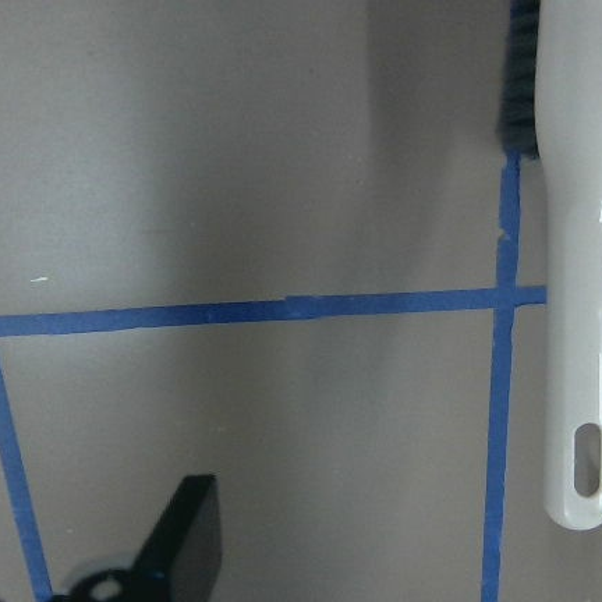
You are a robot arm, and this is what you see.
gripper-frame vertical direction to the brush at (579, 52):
up
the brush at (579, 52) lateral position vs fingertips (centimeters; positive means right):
5.8
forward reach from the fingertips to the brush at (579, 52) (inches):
3.4
